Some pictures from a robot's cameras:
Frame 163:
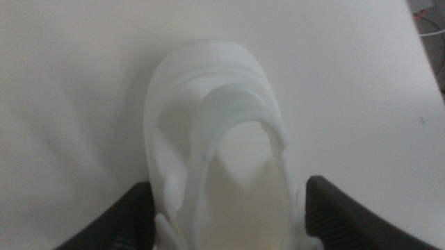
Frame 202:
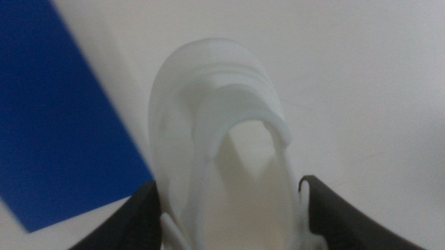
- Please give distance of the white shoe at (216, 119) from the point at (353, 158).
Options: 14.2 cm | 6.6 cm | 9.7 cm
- 9.7 cm
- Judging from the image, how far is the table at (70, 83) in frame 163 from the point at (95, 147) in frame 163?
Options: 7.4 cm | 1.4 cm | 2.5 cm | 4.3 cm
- 2.5 cm
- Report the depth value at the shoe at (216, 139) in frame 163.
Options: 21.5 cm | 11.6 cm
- 11.6 cm
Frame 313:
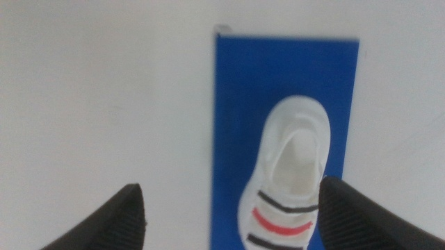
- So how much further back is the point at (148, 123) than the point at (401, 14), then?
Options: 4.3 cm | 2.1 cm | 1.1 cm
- 4.3 cm
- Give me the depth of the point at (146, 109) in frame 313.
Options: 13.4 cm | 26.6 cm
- 26.6 cm
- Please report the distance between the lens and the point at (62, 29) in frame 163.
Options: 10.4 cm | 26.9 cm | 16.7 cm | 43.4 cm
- 10.4 cm
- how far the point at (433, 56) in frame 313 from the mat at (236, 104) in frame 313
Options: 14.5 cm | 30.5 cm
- 14.5 cm
